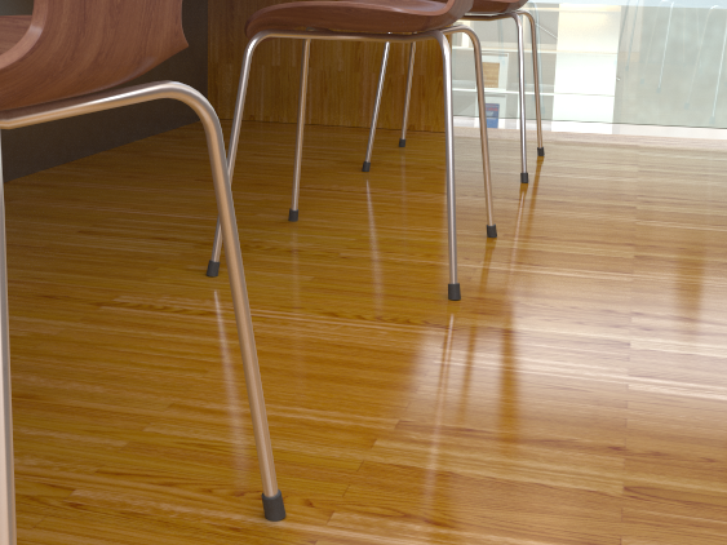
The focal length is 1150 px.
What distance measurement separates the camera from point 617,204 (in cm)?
231

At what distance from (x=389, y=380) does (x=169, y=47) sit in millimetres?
613

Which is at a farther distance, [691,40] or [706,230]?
[691,40]

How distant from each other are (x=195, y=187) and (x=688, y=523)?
5.10ft

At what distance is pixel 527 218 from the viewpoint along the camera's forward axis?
215cm

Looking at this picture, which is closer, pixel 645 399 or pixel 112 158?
pixel 645 399

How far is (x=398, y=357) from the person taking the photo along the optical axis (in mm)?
1362

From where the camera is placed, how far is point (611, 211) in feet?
7.36

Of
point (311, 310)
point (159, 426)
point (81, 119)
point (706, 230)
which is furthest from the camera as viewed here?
point (81, 119)

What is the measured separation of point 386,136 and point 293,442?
2132 mm

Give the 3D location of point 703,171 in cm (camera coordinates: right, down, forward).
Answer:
(81, -24, 275)

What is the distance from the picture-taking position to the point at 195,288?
1.62 metres

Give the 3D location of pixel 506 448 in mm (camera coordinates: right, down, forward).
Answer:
(138, 169, 1113)

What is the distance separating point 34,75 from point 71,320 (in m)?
0.90

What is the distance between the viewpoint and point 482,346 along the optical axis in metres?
1.41

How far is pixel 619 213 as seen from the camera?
7.29ft

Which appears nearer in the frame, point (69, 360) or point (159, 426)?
point (159, 426)

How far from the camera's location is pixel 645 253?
1.91m

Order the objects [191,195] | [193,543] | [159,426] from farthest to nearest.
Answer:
[191,195], [159,426], [193,543]

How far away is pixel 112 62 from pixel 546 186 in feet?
6.18

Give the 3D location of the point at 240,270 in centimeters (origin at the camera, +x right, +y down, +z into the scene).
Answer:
(-9, 0, 87)

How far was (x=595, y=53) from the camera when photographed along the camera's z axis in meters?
3.28

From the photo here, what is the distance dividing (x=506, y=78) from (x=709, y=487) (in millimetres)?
2414
